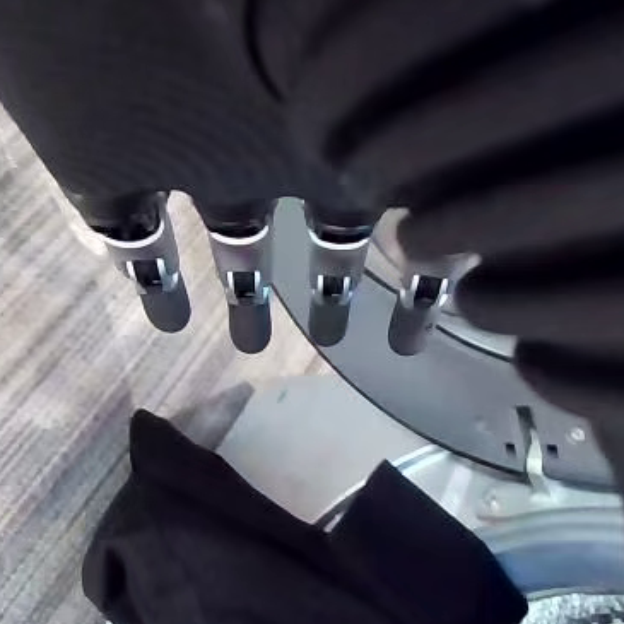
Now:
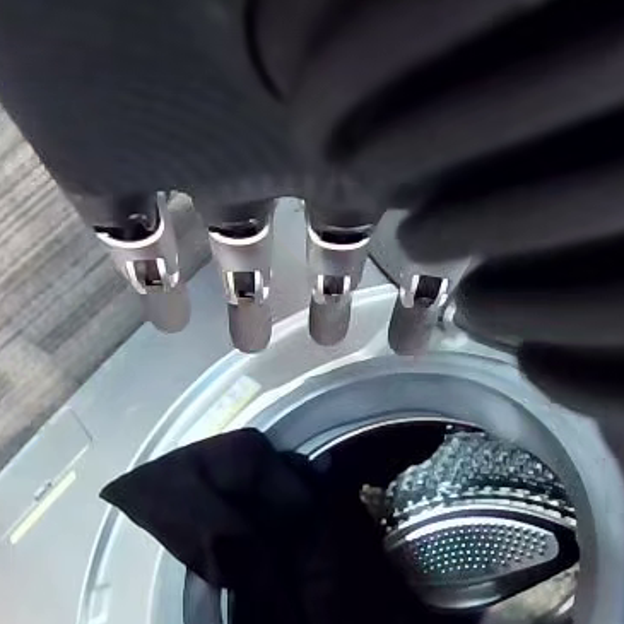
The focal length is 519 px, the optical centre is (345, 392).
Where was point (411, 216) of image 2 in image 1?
on the gripper
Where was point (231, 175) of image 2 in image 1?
on the gripper
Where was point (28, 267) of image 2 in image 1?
[1, 544]
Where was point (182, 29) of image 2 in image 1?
on the gripper
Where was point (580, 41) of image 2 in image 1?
on the gripper
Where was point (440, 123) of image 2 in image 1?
on the gripper
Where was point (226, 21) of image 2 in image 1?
on the gripper
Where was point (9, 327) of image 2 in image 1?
out of view
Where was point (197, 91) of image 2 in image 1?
on the gripper
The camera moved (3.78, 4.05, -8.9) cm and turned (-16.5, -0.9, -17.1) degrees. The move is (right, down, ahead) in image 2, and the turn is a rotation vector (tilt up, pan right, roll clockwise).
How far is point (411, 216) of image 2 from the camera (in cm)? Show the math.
In image 1: it moves with the camera, so can't triangulate
Depth by eye ~ 8.2 cm
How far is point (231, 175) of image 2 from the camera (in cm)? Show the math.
In image 1: it moves with the camera, so can't triangulate
Depth by eye ~ 9.1 cm
